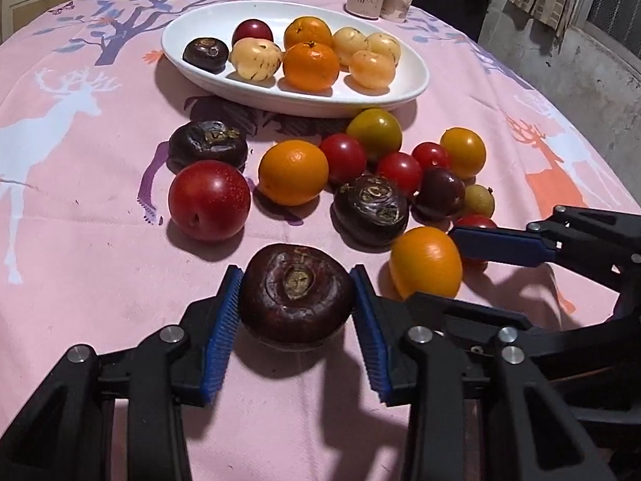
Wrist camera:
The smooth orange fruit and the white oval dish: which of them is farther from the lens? the white oval dish
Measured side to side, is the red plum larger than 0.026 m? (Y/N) Y
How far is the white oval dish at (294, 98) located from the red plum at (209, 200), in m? 0.093 m
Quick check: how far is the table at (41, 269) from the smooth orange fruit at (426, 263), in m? 0.187 m
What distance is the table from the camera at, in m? 0.120 m
